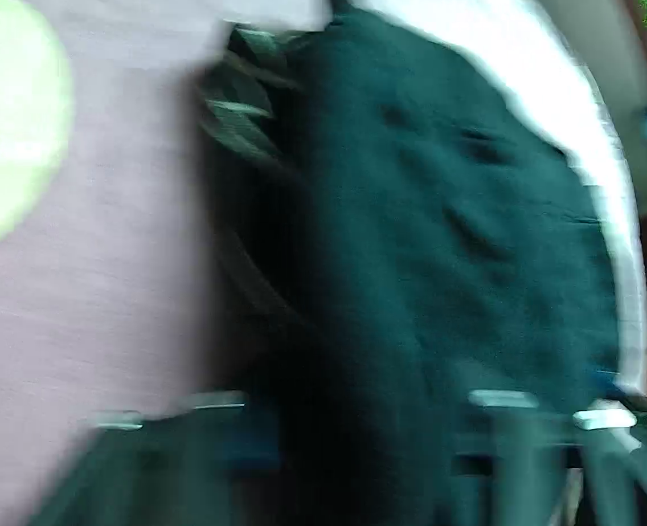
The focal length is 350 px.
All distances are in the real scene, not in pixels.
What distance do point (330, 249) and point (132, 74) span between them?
88 millimetres

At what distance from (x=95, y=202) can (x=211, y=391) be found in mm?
62

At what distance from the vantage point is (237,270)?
10.6cm

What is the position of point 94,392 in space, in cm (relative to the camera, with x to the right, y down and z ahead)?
(-6.0, 3.4, 7.3)

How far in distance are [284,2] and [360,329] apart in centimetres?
15.0

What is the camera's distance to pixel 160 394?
84 millimetres

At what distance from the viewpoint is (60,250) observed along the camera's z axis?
7.4cm

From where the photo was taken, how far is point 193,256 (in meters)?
0.10

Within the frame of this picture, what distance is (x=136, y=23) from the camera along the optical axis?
0.09m

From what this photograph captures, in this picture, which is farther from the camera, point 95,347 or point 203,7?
point 203,7

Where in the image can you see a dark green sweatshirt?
(417, 217)

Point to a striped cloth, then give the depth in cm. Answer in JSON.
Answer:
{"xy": [241, 104], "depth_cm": 10.1}

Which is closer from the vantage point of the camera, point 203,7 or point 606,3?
point 203,7

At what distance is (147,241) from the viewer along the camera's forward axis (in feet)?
0.30

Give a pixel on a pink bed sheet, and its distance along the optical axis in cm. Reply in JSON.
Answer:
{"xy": [74, 275], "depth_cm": 7.6}

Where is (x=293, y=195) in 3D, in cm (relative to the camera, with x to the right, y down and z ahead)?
(-0.8, -1.7, 9.0)

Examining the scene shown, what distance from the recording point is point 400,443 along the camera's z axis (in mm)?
67

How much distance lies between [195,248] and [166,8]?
0.09m

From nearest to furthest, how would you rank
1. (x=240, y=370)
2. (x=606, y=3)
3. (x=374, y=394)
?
(x=374, y=394)
(x=240, y=370)
(x=606, y=3)

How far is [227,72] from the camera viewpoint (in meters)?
0.10
